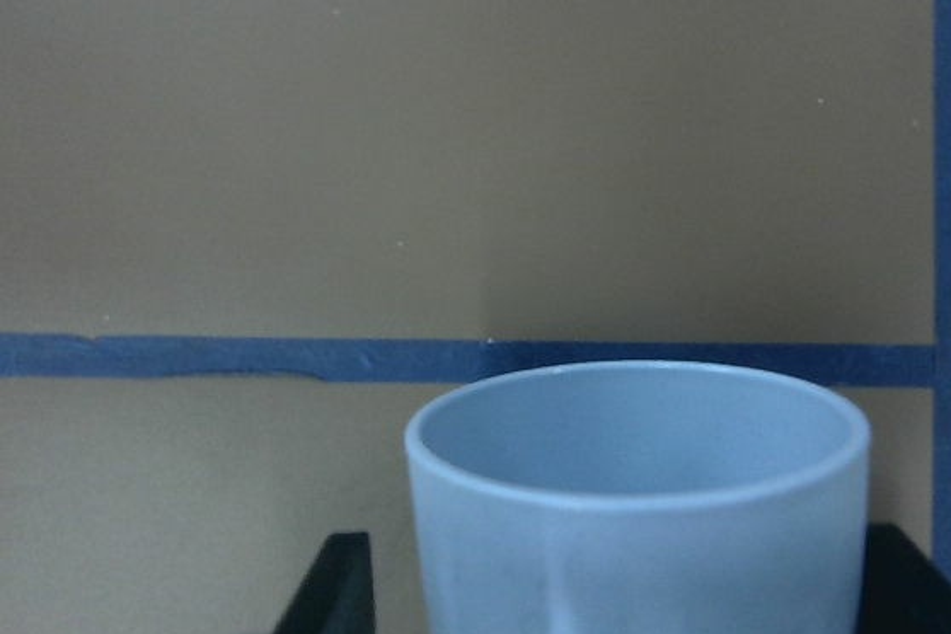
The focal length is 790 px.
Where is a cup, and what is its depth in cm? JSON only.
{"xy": [619, 513], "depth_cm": 11.0}
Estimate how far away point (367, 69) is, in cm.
17.9
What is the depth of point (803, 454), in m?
0.158
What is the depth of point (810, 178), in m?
0.182
